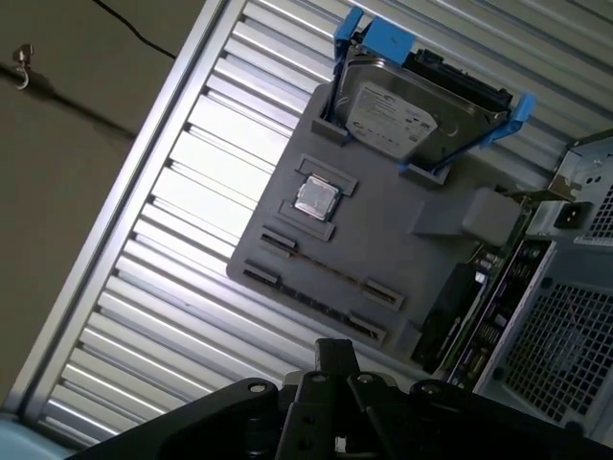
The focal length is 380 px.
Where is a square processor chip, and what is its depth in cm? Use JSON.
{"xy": [318, 196], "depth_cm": 34.6}
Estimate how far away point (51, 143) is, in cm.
99.1
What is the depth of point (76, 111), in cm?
98.3
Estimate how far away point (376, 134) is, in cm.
31.3
